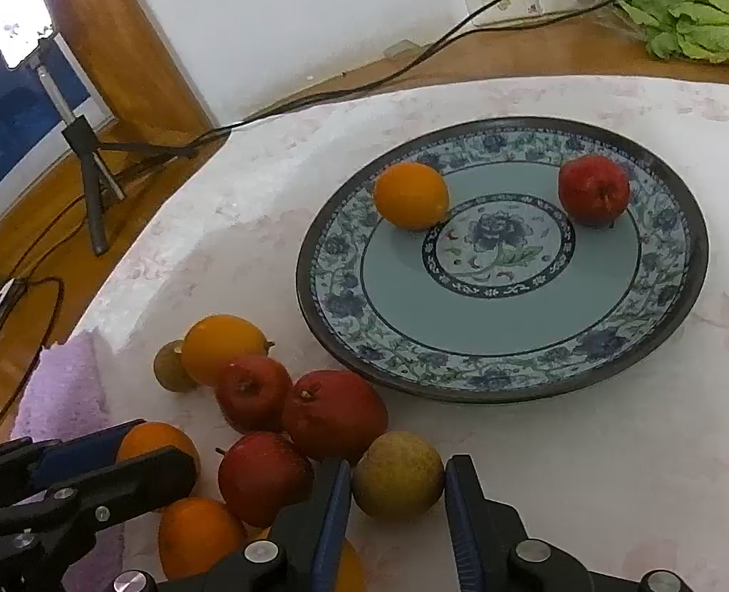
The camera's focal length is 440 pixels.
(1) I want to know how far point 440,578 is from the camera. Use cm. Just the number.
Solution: 10.7
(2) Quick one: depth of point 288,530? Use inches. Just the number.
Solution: 3.2
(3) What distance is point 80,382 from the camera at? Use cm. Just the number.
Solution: 21.1
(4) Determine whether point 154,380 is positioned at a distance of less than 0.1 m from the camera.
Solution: no
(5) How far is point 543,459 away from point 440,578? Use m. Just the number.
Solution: 0.048
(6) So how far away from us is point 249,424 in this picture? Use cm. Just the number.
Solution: 14.7
